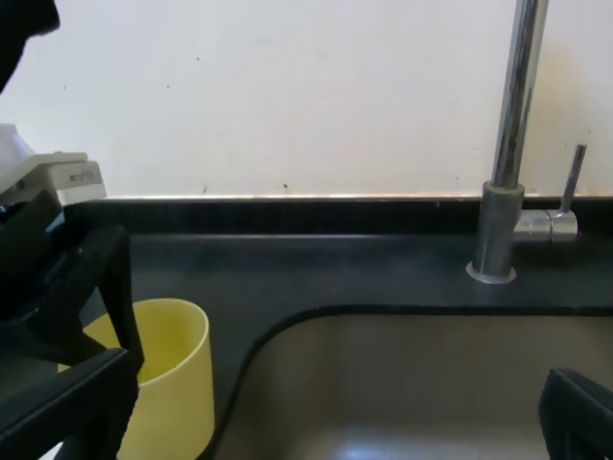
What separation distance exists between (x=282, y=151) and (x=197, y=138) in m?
0.105

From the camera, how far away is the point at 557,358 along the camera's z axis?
1.155ft

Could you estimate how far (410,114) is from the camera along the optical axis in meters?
0.480

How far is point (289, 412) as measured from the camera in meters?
0.348

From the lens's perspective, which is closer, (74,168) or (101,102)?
(74,168)

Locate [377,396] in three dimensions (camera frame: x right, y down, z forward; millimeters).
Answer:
(64, 149, 367)

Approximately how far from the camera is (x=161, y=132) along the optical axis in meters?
0.522

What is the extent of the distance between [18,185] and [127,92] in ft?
1.069

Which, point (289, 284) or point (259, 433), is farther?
point (289, 284)

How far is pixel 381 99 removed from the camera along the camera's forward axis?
1.566 ft

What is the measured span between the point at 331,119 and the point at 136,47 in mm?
233

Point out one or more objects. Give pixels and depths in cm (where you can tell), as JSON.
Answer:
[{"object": "tap", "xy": [508, 152], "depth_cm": 37.4}, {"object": "yellow cup", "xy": [167, 368]}]

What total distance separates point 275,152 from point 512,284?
0.307 metres

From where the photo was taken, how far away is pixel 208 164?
53.2 centimetres

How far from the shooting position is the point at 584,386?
7.9 cm

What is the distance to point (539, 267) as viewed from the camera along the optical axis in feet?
1.382

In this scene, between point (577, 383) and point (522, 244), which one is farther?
point (522, 244)

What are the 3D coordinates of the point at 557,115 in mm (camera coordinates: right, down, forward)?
(290, -132, 462)
